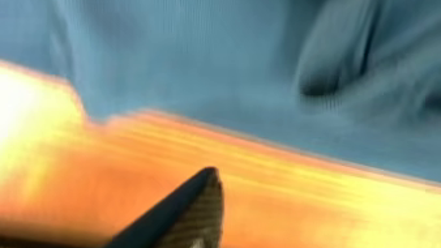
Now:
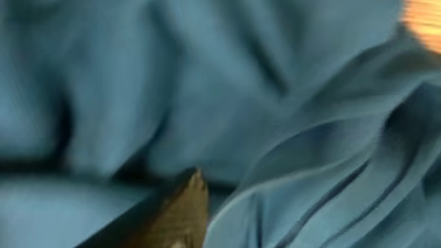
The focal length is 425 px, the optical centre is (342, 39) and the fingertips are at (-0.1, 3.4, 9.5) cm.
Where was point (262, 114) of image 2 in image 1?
out of view
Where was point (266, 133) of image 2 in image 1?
out of view
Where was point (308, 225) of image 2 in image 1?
[428, 45]
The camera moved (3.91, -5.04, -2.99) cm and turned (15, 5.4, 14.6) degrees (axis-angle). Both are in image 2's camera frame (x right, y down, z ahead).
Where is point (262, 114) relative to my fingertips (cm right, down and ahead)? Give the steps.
In image 1: out of view, so can't triangulate
Depth ≈ 18.6 cm
Right of the camera = (x − centre x) × depth / focal length = (262 − 342) × 18.6 / 425 = -3.5 cm
Down from the camera = (y − centre y) × depth / focal length = (114 − 39) × 18.6 / 425 = 3.3 cm
From the fingertips = (right, down, depth) − fingertips = (-3.5, 3.3, 18.6) − (-0.1, 3.4, 9.5) = (-3.4, -0.1, 9.1) cm
If I closed now, would that point be between the fingertips? no
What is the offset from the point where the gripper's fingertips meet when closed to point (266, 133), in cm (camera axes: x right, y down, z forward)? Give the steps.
In image 1: out of view, so can't triangulate
Depth ≈ 18.7 cm
Right of the camera = (x − centre x) × depth / focal length = (266 − 342) × 18.7 / 425 = -3.3 cm
Down from the camera = (y − centre y) × depth / focal length = (133 − 39) × 18.7 / 425 = 4.1 cm
From the fingertips = (right, down, depth) − fingertips = (-3.3, 4.1, 18.7) − (-0.1, 3.4, 9.5) = (-3.2, 0.7, 9.2) cm
If I closed now, would that point be between the fingertips? no
